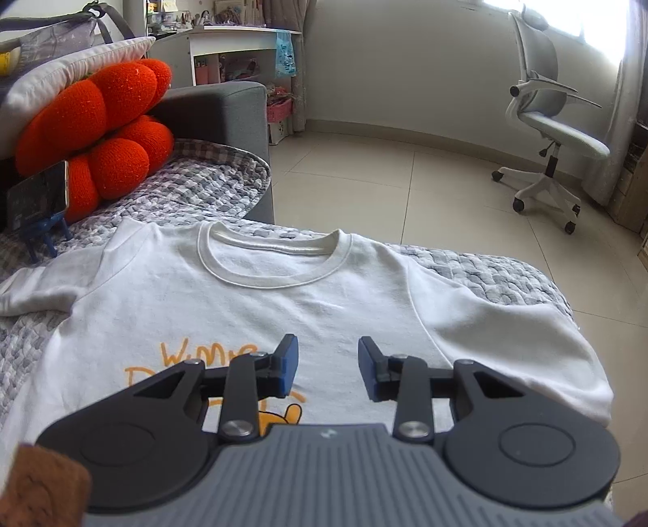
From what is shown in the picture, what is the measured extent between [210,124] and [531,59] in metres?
1.459

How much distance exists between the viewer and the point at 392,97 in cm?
170.0

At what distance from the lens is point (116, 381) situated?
179mm

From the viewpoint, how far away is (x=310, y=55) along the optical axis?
1638mm

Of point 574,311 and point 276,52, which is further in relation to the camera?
point 276,52

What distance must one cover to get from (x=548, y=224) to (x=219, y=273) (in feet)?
4.929

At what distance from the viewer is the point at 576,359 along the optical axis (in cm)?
19.5

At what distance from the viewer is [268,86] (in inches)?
63.46

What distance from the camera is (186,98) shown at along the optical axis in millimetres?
519

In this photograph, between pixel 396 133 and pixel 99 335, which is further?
pixel 396 133

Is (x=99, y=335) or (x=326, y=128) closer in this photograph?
(x=99, y=335)

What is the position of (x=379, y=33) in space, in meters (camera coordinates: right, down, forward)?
(0.336, -1.474, 1.434)

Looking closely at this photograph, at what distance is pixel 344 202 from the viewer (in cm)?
122.4

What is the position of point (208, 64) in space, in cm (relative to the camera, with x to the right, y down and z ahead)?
(-62.8, -110.3, 125.7)

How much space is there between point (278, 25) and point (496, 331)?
2.065 meters

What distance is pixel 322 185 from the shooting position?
1341 mm

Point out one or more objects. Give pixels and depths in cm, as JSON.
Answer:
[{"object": "white long-sleeved shirt", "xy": [283, 300], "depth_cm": 24.6}, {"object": "collar", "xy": [275, 259], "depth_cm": 28.9}, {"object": "office chair", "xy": [555, 138], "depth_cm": 96.6}]

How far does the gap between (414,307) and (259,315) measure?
0.124 meters
